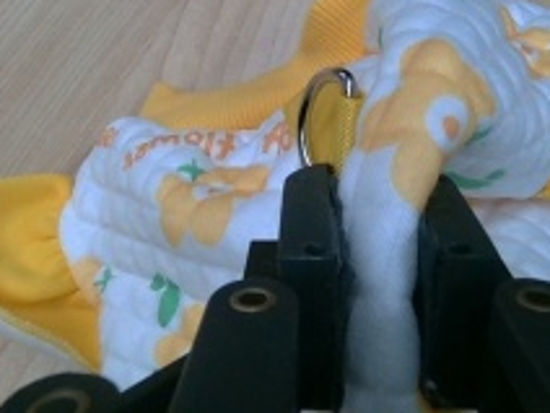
The surface at (99, 284) is at a depth of 180 millimeters.
Of the surface at (180, 105) and the surface at (398, 112), the one nearer the lens is the surface at (398, 112).
In this photo, of the surface at (408, 118) and the surface at (522, 351), the one closer to the camera is the surface at (522, 351).
Measured from the camera, the surface at (382, 185) is 90 millimeters away.
The camera's distance to the surface at (457, 227) comes out to 84 millimeters.
